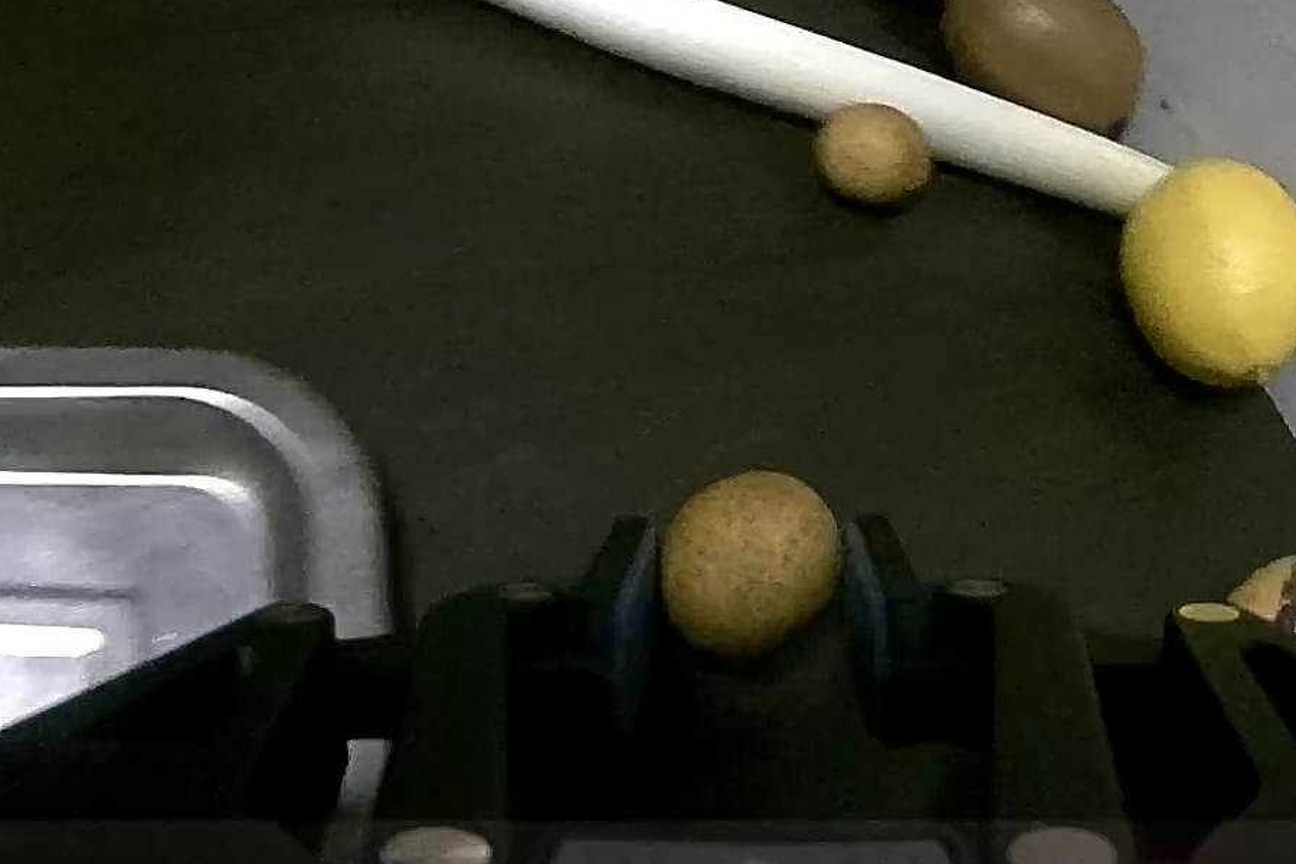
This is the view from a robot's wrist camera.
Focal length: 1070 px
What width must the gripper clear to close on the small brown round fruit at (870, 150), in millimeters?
I'd say 30 millimeters.
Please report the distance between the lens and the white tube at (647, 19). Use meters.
Its depth is about 0.276 meters.
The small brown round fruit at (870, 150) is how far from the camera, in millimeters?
About 266 millimeters.
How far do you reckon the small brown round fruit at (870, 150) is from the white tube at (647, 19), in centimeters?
~6.9 centimeters
